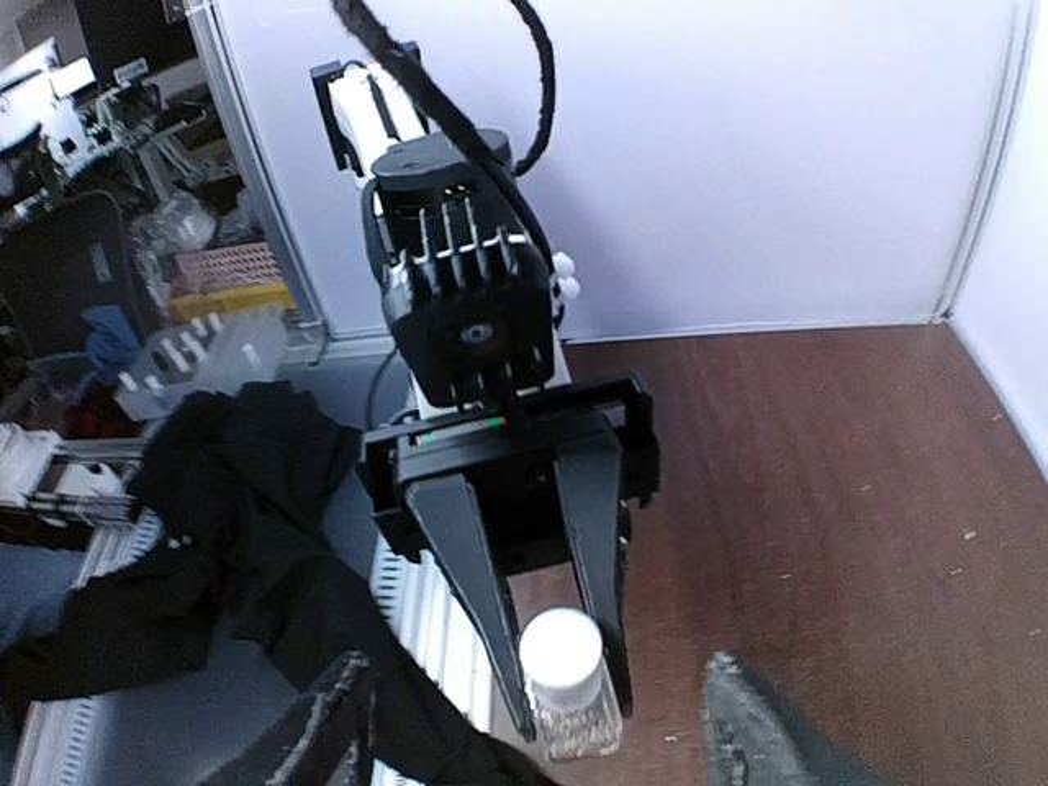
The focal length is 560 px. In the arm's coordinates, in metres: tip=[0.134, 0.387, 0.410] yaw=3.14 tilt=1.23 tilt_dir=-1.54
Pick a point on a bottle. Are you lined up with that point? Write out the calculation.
Bottle: at (577, 711)
Spot straight below the gripper: (541, 688)
Gap right in the picture: about 0.006 m
Gap up in the picture: about 0.000 m
Picture right, in the arm's axes = (cos(yaw), sin(yaw)) = (cos(3.14), sin(3.14)) = (-1.000, 0.002)
Picture up, in the arm's axes = (-sin(yaw), cos(yaw)) = (-0.002, -1.000)
Move = gap right * picture right + gap up * picture up = 0.006 * (-1.000, 0.002) + 0.000 * (-0.002, -1.000) = (-0.006, 0.000) m
Goal = tip + move = (0.134, 0.387) + (-0.006, 0.000) = (0.128, 0.387) m
Length of the move = sqrt((-0.006)^2 + 0.000^2) = 0.006 m
Lined up (within 0.02 m)? 0.006 < 0.02, so yes
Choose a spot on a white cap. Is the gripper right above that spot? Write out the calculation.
White cap: at (562, 645)
Spot straight below the gripper: (541, 688)
Gap right in the picture: about 0.004 m
Gap up in the picture: about 0.007 m
Picture right, in the arm's axes = (cos(yaw), sin(yaw)) = (cos(3.14), sin(3.14)) = (-1.000, 0.002)
Picture up, in the arm's axes = (-sin(yaw), cos(yaw)) = (-0.002, -1.000)
Move = gap right * picture right + gap up * picture up = 0.004 * (-1.000, 0.002) + 0.007 * (-0.002, -1.000) = (-0.004, -0.007) m
Goal = tip + move = (0.134, 0.387) + (-0.004, -0.007) = (0.130, 0.380) m
Length of the move = sqrt((-0.004)^2 + (-0.007)^2) = 0.008 m
Lined up (within 0.02 m)? 0.008 < 0.02, so yes
